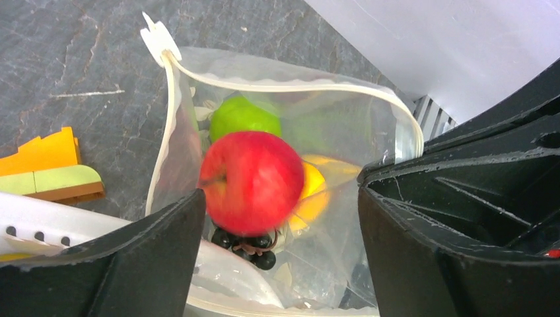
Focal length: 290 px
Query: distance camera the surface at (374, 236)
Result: 12 cm
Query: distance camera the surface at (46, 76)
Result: 30 cm
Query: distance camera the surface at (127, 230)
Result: 9 cm
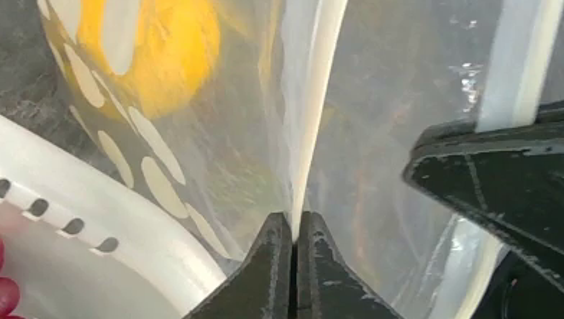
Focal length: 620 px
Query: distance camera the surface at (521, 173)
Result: 15 cm
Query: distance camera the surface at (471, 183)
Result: 16 cm
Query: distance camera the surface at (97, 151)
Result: 33 cm
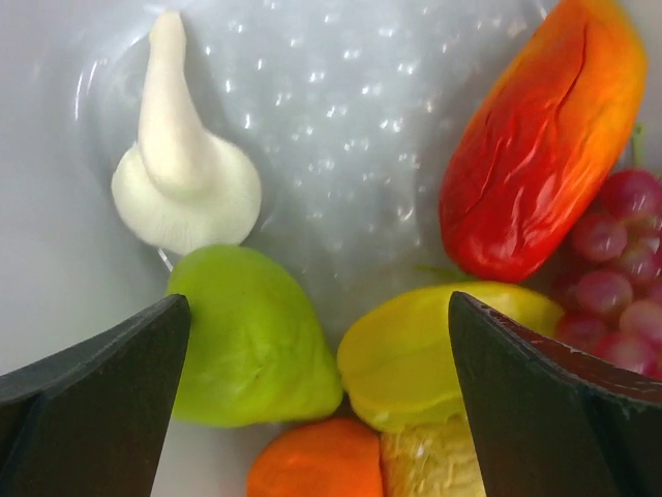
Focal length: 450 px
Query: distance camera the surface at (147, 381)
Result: 11 cm
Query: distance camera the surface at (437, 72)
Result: 19 cm
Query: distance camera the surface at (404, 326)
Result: 17 cm
